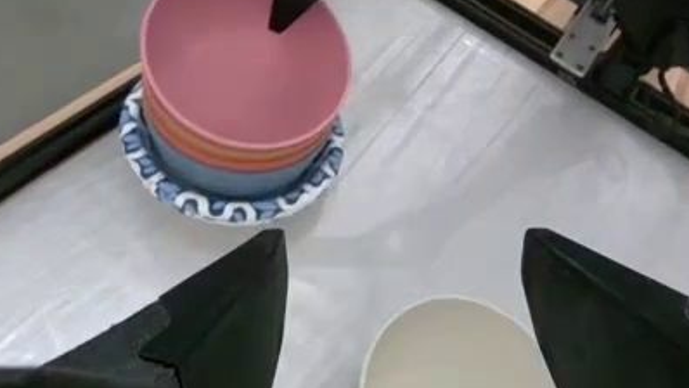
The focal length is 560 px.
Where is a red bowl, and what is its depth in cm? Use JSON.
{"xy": [246, 84], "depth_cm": 46.0}
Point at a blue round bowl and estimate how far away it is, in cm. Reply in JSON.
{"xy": [231, 182], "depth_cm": 42.7}
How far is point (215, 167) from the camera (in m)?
0.41
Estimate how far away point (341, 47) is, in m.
0.43
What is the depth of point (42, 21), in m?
1.58
